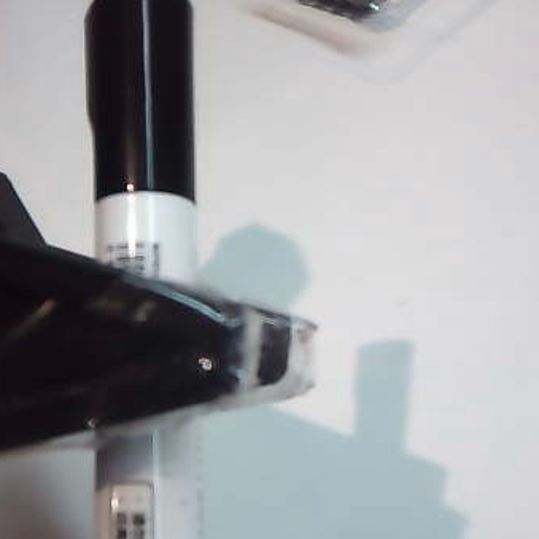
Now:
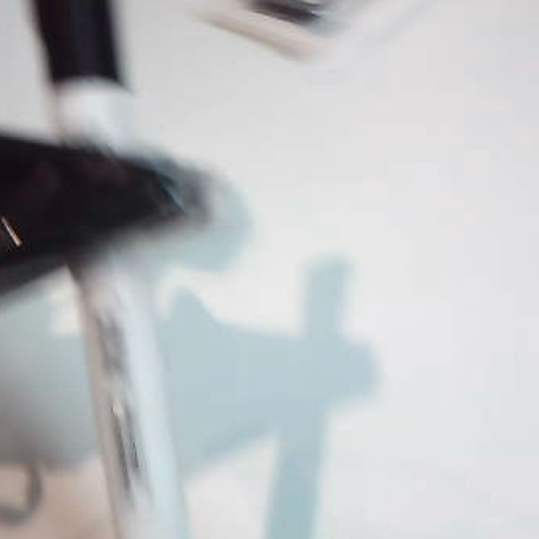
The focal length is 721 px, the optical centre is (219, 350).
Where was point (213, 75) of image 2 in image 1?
[261, 69]
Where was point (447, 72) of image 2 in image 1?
[521, 72]
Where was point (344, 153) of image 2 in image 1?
[407, 154]
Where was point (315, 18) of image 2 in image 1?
[372, 13]
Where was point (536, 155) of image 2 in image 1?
out of view
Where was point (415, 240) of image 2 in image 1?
[491, 250]
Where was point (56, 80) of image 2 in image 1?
moved
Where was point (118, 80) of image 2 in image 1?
moved
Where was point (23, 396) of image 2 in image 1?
hidden
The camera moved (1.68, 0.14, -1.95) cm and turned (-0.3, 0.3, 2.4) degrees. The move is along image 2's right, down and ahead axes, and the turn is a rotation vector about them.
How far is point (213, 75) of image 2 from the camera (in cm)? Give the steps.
In image 1: (261, 69)
Lens distortion: small
Corrected for the turn = (261, 69) rotated by (0.3, -0.3, -2.4) degrees = (245, 63)
Disparity in x = 245 − 213 = 32 px
Pixels from centre = 245 − 219 = 26 px
Depth = (focal length × move right − pixels from centre × move ahead) / disparity = (721 × 1.68 − 26 × (-1.95)) / 32 = (1211.28 − (-50.7)) / 32 = 1261.98 / 32 = 39.4 cm
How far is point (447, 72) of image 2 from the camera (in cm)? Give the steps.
In image 1: (521, 72)
Lens distortion: small
Corrected for the turn = (521, 72) rotated by (0.3, -0.3, -2.4) degrees = (505, 56)
Disparity in x = 505 − 447 = 58 px
Pixels from centre = 505 − 219 = 286 px
Depth = (focal length × move right − pixels from centre × move ahead) / disparity = (721 × 1.68 − 286 × (-1.95)) / 58 = (1211.28 − (-557.7)) / 58 = 1768.98 / 58 = 30.5 cm
